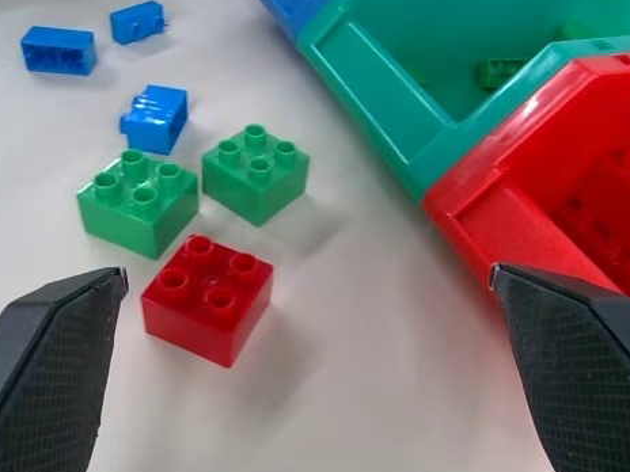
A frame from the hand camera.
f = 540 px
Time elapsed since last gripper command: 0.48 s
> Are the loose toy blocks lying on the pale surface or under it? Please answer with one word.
On
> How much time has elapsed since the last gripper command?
The time elapsed since the last gripper command is 0.48 s.
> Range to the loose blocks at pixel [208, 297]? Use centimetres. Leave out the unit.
15.8
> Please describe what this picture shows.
Several red, green and blue toy building blocks lie on a pale surface beside coloured bins, with two dark gripper fingers visible at the edges of the view.
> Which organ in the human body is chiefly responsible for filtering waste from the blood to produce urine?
The kidney
